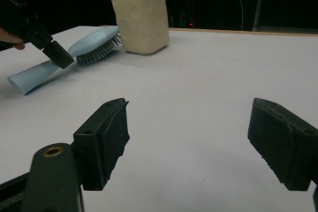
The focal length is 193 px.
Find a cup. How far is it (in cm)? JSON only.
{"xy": [140, 23], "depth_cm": 33.6}
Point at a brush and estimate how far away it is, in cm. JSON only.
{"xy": [33, 74], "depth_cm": 28.9}
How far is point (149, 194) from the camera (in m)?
0.14
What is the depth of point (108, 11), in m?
1.36
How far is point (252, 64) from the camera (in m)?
0.30
